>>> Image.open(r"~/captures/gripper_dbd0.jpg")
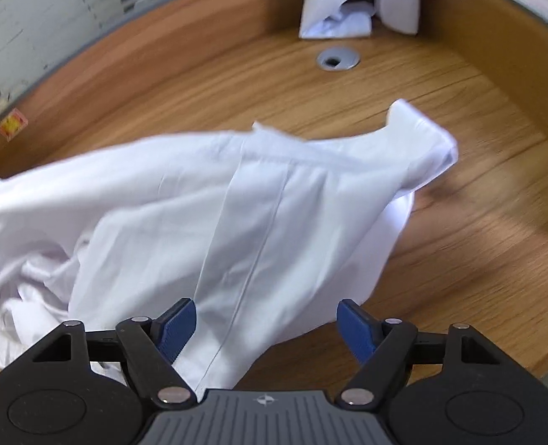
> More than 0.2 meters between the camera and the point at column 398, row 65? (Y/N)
Y
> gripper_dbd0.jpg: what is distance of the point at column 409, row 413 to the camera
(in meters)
0.049
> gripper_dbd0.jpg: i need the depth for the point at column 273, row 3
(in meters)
0.423
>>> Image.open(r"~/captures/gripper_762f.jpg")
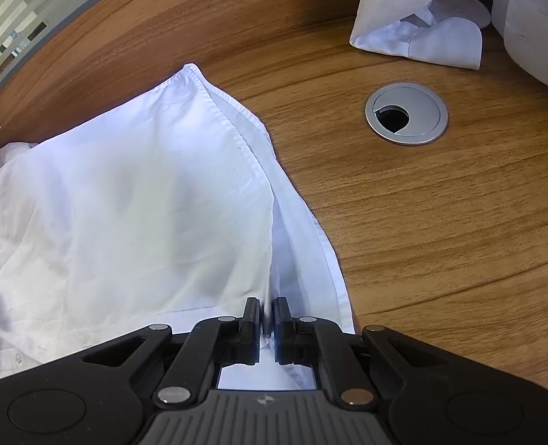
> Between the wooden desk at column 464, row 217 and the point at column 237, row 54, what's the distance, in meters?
0.250
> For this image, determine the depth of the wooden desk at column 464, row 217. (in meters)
0.153
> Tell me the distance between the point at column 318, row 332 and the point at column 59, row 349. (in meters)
0.210
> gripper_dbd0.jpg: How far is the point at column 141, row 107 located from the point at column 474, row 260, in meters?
0.538
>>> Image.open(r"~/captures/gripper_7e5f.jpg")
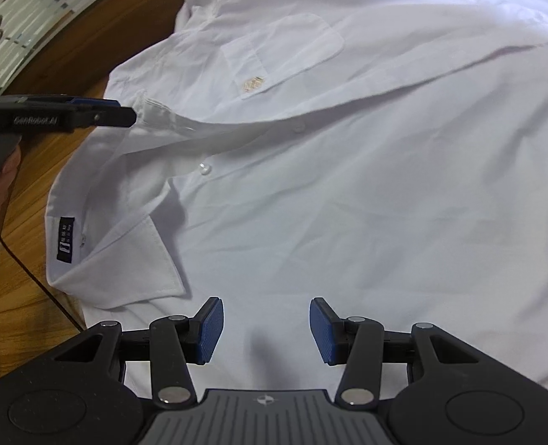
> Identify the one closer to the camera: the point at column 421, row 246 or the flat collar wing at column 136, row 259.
point at column 421, row 246
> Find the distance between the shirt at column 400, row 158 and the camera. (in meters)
0.203
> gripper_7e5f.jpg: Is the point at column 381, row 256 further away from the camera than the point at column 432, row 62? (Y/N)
N
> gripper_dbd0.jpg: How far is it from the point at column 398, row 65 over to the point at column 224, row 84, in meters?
0.272
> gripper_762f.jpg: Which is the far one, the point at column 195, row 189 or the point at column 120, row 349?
point at column 195, row 189
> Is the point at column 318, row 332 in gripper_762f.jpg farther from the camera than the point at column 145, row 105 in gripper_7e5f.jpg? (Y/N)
N
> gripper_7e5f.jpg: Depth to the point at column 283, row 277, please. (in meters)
0.203
